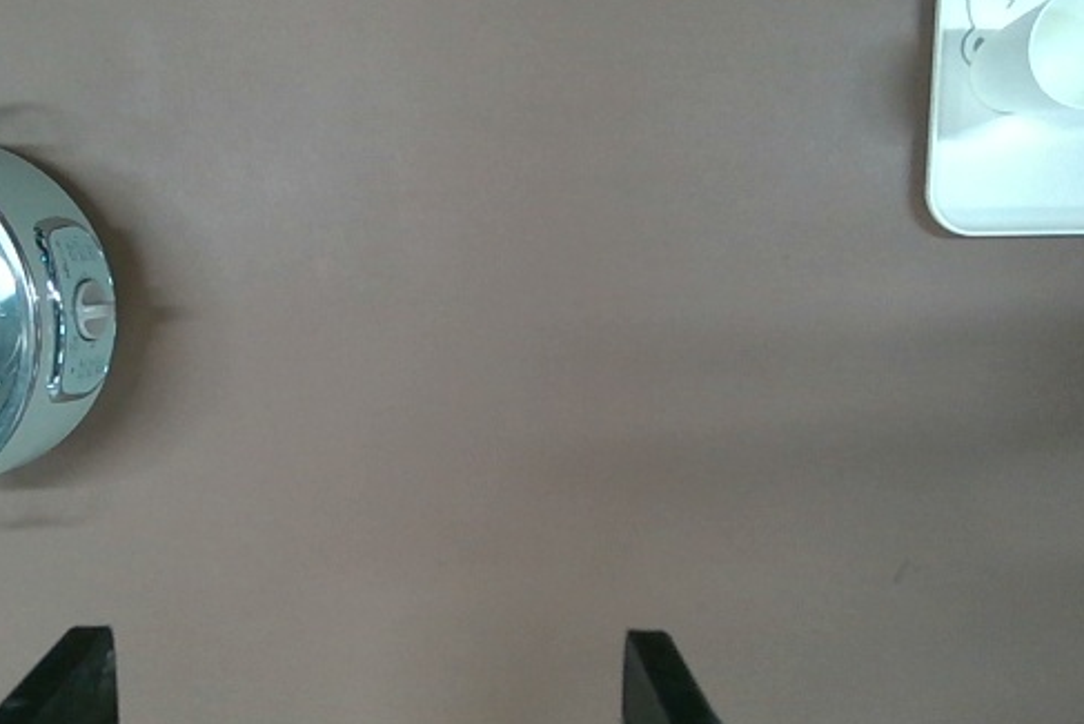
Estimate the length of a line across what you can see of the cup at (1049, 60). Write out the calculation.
True size: about 6.4 cm
Endpoints: (1049, 1), (1049, 108)
Size in the image = 108 - 1 = 107 px
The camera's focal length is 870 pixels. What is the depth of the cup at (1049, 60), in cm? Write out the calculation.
Distance from the camera = focal length * true size / size in the image = 870 * 6.4 / 107 = 52.0 cm
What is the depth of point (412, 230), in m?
0.640
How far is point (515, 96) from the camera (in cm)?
62.4
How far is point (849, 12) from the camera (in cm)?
60.6
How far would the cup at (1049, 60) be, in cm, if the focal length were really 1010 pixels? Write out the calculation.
Distance from the camera = focal length * true size / size in the image = 1010 * 6.4 / 107 = 60.4 cm
